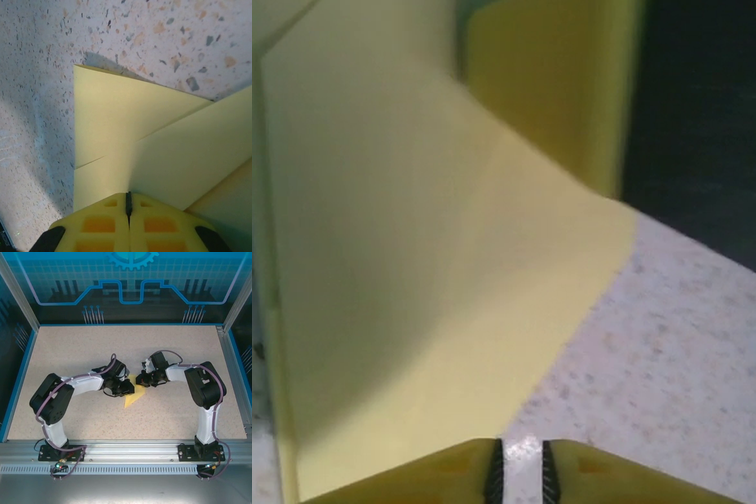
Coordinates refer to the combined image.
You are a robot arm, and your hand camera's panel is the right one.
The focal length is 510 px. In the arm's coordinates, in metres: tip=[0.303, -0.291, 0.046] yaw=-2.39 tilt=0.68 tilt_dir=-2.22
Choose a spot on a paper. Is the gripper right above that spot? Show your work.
Paper: pixel (425, 254)
Spot straight below the gripper: (433, 384)
Offset right in the image ≈ 0.001 m
Offset up in the image ≈ 0.032 m
Image right, in the arm's axes = (cos(yaw), sin(yaw)) = (cos(-2.39), sin(-2.39)) = (-0.731, -0.683)
Image up, in the arm's axes = (-sin(yaw), cos(yaw)) = (0.683, -0.731)
Move = offset right * image right + offset up * image up = 0.001 * (-0.731, -0.683) + 0.032 * (0.683, -0.731) = (0.021, -0.024) m
Goal = tip + move = (0.303, -0.291) + (0.021, -0.024) = (0.324, -0.315) m
Length of the move = sqrt(0.021^2 + (-0.024)^2) = 0.032 m
Lined up (within 0.02 m)? 0.032 >= 0.02, so no
